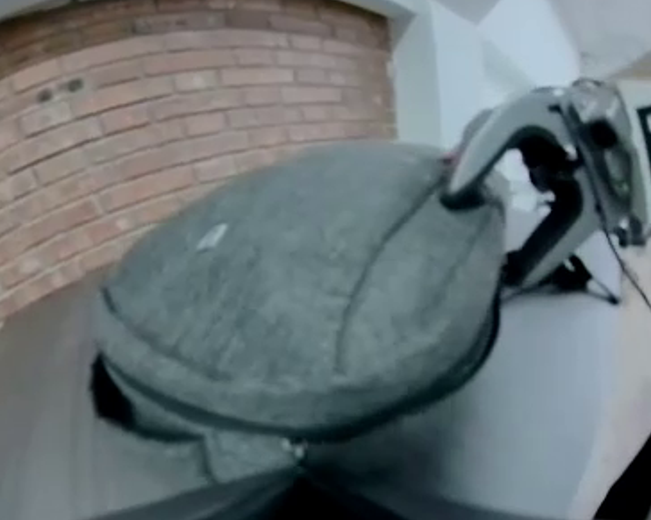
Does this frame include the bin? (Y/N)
N
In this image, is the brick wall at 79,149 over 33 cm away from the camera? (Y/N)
Y
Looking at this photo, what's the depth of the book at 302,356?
Not in view
